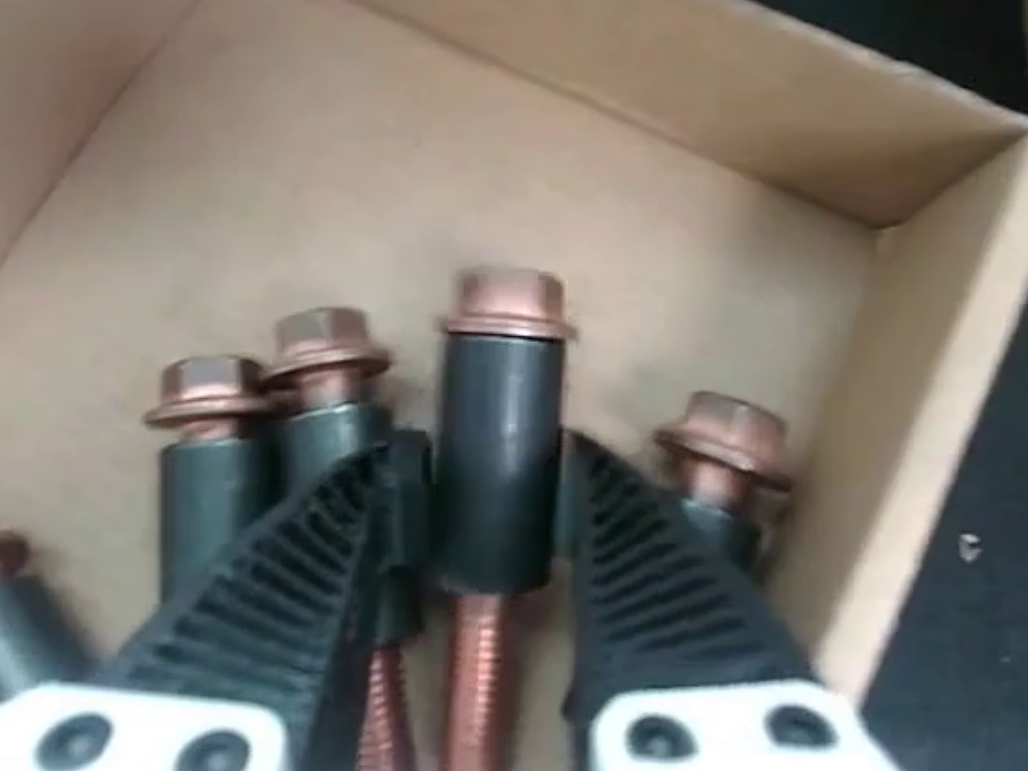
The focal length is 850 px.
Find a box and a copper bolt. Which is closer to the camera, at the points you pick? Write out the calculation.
Box: pixel (184, 117), depth ≈ 17.8 cm
Copper bolt: pixel (209, 391), depth ≈ 14.2 cm
Compare the depths: 14.2 < 17.8
Closer: copper bolt
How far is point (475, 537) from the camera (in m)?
0.123
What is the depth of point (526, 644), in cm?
14.5
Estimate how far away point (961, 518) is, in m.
0.135
